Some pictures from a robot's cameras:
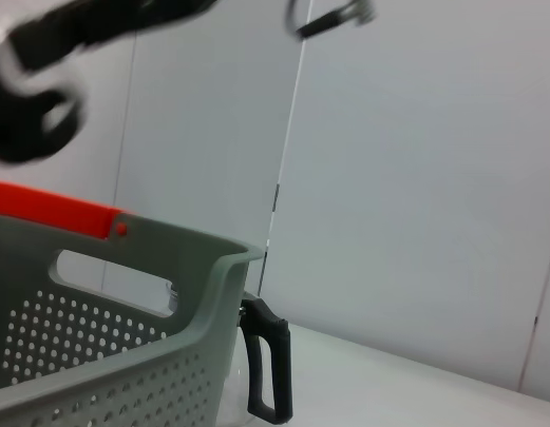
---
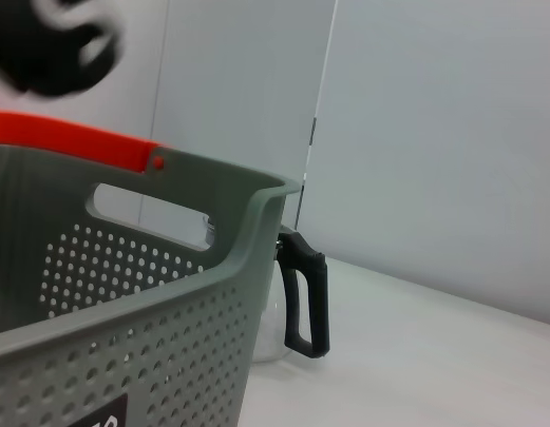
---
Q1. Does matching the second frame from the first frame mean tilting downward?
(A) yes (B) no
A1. (A) yes

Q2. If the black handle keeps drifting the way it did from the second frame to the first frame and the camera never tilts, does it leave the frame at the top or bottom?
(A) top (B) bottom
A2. (B) bottom

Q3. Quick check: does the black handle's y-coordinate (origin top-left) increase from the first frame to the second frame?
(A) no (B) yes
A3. (A) no

